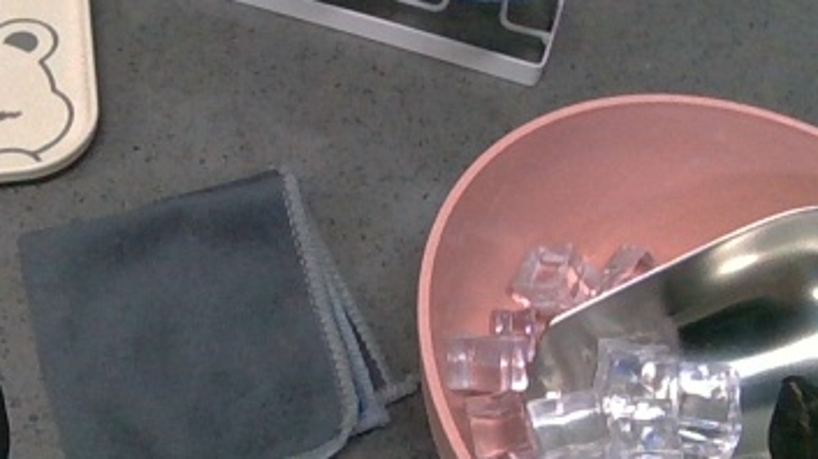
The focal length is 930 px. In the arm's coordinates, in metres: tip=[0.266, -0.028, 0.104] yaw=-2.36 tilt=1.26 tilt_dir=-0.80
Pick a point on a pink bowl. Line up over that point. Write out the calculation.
Pink bowl: at (666, 175)
Where the gripper would land: below the picture
Gap right in the picture: about 0.137 m
Gap up in the picture: about 0.186 m
Picture right, in the arm's axes = (cos(yaw), sin(yaw)) = (cos(-2.36), sin(-2.36)) = (-0.710, -0.704)
Picture up, in the arm's axes = (-sin(yaw), cos(yaw)) = (0.704, -0.710)
Move = gap right * picture right + gap up * picture up = 0.137 * (-0.710, -0.704) + 0.186 * (0.704, -0.710) = (0.034, -0.229) m
Goal = tip + move = (0.266, -0.028) + (0.034, -0.229) = (0.300, -0.257) m
Length of the move = sqrt(0.034^2 + (-0.229)^2) = 0.232 m
Lined up already (within 0.02 m)? 0.232 >= 0.02, so no
